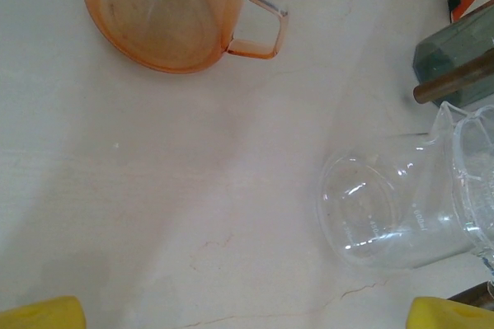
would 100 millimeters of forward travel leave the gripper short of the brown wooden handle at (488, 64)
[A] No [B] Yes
B
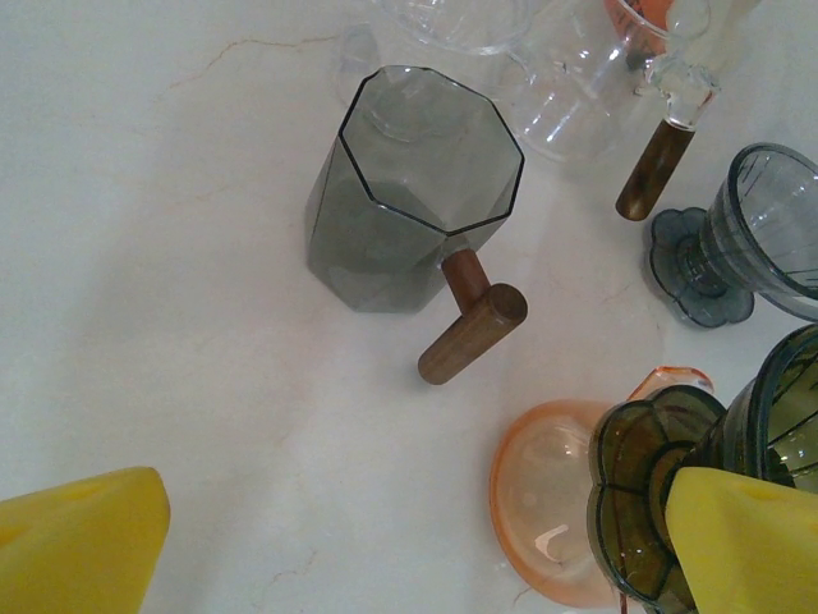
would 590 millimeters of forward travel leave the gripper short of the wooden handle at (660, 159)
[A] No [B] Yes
A
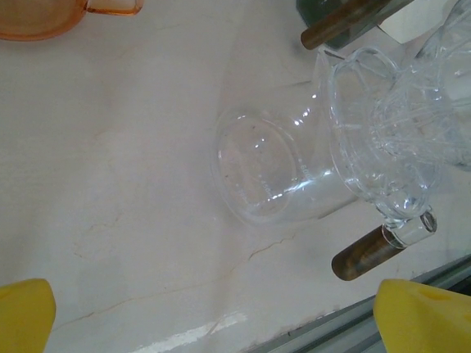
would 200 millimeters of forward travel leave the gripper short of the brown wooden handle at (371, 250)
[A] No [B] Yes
A
